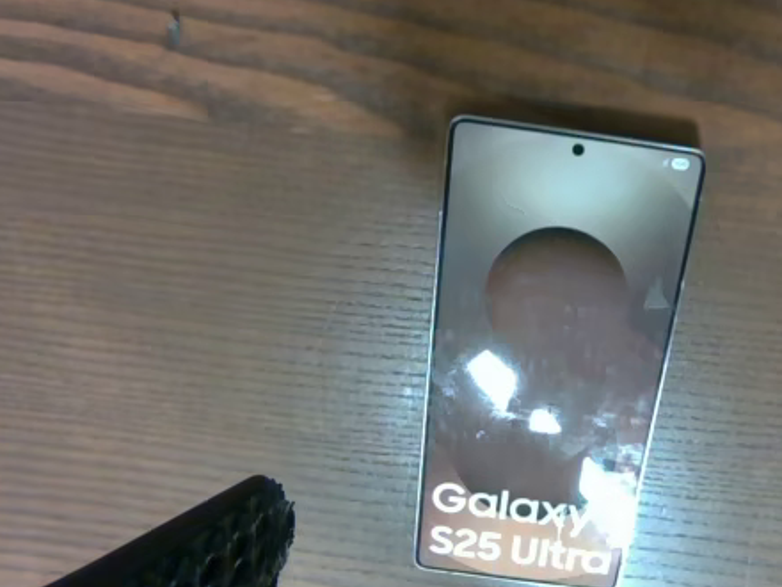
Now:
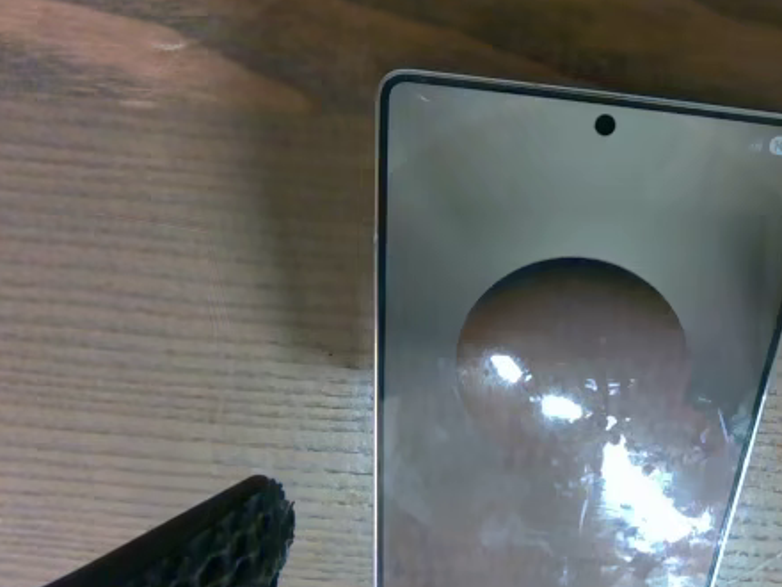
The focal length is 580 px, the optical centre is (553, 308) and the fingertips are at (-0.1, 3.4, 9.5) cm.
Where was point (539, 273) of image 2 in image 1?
[538, 235]
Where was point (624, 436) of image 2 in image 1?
[588, 346]
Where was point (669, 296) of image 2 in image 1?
[616, 253]
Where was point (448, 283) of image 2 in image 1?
[483, 241]
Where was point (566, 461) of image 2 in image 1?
[551, 361]
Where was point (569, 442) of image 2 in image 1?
[554, 348]
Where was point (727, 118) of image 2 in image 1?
[648, 147]
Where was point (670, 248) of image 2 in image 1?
[617, 223]
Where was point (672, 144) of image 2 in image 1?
[616, 162]
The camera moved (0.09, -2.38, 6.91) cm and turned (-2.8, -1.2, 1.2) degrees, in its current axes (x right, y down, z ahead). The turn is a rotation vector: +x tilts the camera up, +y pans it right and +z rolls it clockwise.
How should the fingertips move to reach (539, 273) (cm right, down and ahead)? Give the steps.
Match in image 1: (538, 235)
Lens distortion: small
With the camera's turn undone = (538, 235) rotated by (2.8, 1.2, -1.2) degrees = (548, 206)
Parallax in y = 206 - 273 = -67 px
Pixels from centre = 206 - 308 = -102 px
Depth = (focal length × move down - pixels from centre × move ahead) / parallax = (580 × (-2.38) - (-102) × 6.91) / (-67) = (-1380.4 - (-704.82)) / (-67) = -675.58 / (-67) = 10.1 cm
Right of the camera = (x - centre x) × depth / focal length = (539 - 553) × 10.1 / 580 = -0.2 cm
Down from the camera = (y - centre y) × depth / focal length = (273 - 308) × 10.1 / 580 = -0.6 cm
Offset = (right, down, depth) - fingertips = (-0.2, -0.6, 10.1) - (-0.1, 3.4, 9.5) = (-0.1, -4.0, 0.6) cm
Between the fingers? no
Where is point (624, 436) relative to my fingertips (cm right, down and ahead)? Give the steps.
Match in image 1: (588, 346)
Lens distortion: small
With the camera's turn undone = (588, 346) rotated by (2.8, 1.2, -1.2) degrees = (601, 317)
Parallax in y = 317 - 436 = -119 px
Pixels from centre = 317 - 308 = 9 px
Depth = (focal length × move down - pixels from centre × move ahead) / parallax = (580 × (-2.38) - 9 × 6.91) / (-119) = (-1380.4 - 62.19) / (-119) = -1442.59 / (-119) = 12.1 cm
Right of the camera = (x - centre x) × depth / focal length = (624 - 553) × 12.1 / 580 = 1.5 cm
Down from the camera = (y - centre y) × depth / focal length = (436 - 308) × 12.1 / 580 = 2.7 cm
Offset = (right, down, depth) - fingertips = (1.5, 2.7, 12.1) - (-0.1, 3.4, 9.5) = (1.6, -0.7, 2.6) cm
Between the fingers? no
